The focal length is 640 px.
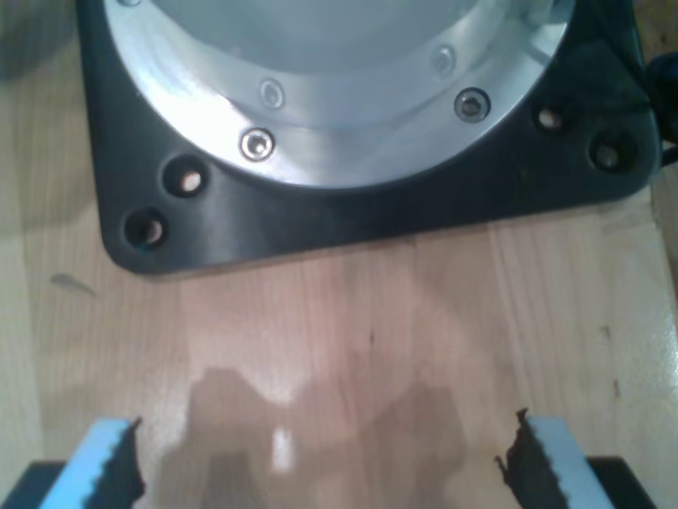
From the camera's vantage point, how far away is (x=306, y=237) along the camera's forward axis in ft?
0.557

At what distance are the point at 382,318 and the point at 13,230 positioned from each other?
106 millimetres

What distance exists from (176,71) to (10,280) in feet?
0.248

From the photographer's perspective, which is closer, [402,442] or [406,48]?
[406,48]

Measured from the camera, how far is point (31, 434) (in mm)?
176

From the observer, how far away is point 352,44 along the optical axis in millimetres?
95

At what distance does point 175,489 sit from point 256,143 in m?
0.092

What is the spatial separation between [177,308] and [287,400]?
0.039 metres

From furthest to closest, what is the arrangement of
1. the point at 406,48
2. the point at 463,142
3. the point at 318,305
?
the point at 318,305
the point at 463,142
the point at 406,48

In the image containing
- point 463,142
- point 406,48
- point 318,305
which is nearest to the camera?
point 406,48

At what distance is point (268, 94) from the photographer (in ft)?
0.395

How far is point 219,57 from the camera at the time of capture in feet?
0.363

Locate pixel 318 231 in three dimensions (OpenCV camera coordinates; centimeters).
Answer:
(-0.6, -0.7, 17.0)

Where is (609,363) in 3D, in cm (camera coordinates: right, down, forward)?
(6.8, 2.6, 16.4)

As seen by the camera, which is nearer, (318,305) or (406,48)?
(406,48)

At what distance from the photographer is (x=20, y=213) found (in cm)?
18.2

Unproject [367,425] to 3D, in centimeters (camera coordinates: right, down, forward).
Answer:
(0.7, 4.3, 16.8)

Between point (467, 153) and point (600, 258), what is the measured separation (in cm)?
4.6

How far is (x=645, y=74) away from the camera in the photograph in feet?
0.533

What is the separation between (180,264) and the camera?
0.171 metres

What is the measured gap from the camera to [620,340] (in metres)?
0.164

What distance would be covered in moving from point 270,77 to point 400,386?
0.090m
